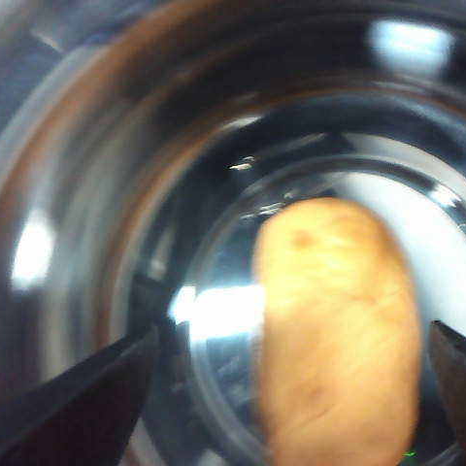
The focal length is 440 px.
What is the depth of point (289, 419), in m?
0.12
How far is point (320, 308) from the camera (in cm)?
12.1
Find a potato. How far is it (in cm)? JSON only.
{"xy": [338, 359], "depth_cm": 11.8}
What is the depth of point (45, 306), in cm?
13.5
